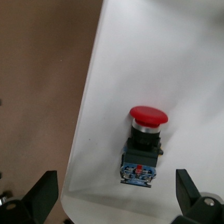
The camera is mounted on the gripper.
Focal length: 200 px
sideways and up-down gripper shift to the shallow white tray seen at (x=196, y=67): right: 8.1 centimetres, up: 8.8 centimetres
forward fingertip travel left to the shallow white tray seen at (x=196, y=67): 5.8 centimetres
